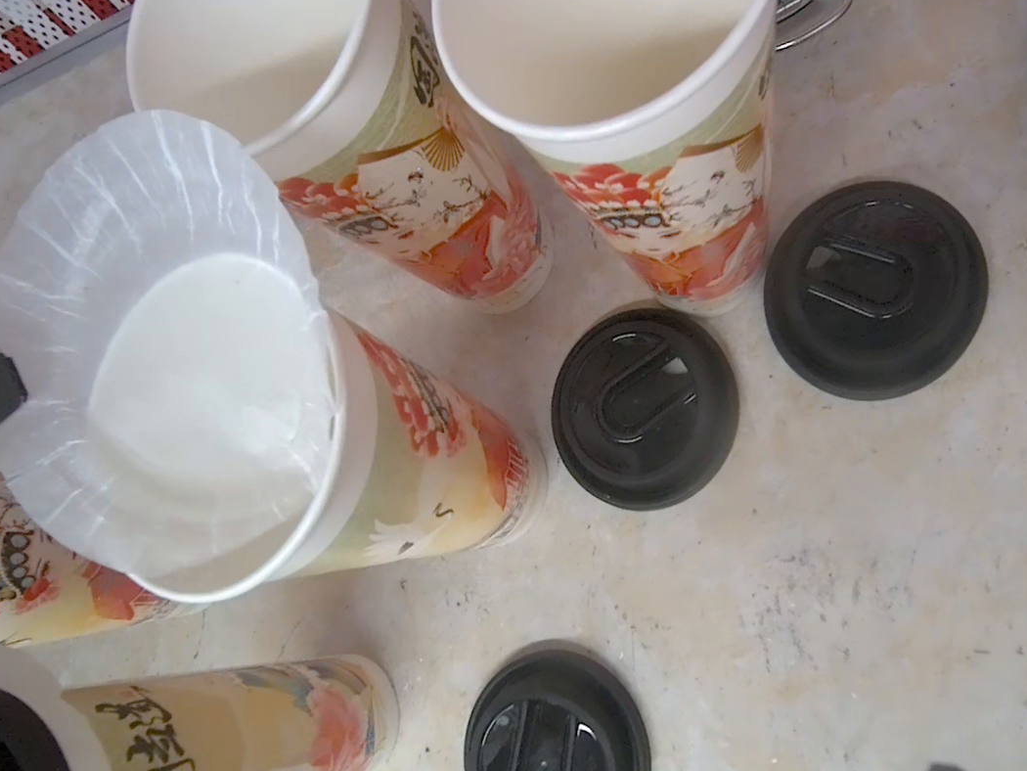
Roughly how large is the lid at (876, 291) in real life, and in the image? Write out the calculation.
True span ≈ 8.6 cm
Edges: (800, 215), (950, 365)
Span in the image = sqrt((950 - 800)^2 + (365 - 215)^2) = 212 px
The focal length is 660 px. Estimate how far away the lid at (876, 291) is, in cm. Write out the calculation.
Depth = focal length * true span / span in the image = 660 * 8.6 / 212 = 26.8 cm
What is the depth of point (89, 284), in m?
0.188
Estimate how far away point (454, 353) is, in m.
0.354
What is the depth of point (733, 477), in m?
0.301
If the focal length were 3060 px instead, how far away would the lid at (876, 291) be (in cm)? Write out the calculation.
Depth = focal length * true span / span in the image = 3060 * 8.6 / 212 = 124.1 cm
